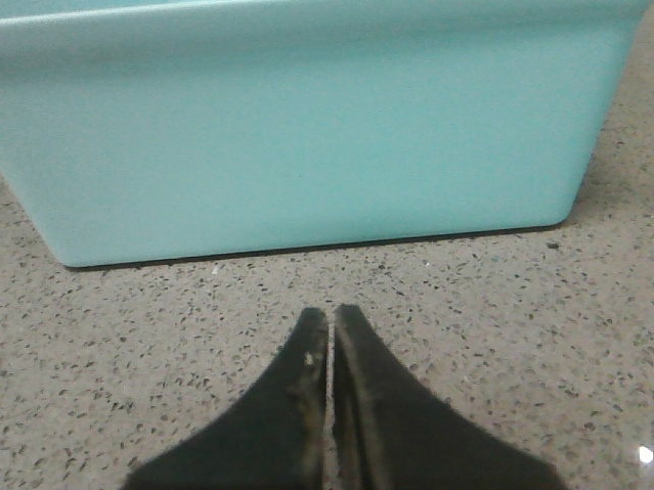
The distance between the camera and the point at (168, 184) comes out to 0.187 metres.
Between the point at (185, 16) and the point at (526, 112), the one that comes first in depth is the point at (185, 16).
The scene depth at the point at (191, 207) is 0.195 metres.
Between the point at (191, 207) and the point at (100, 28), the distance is 0.070 metres.
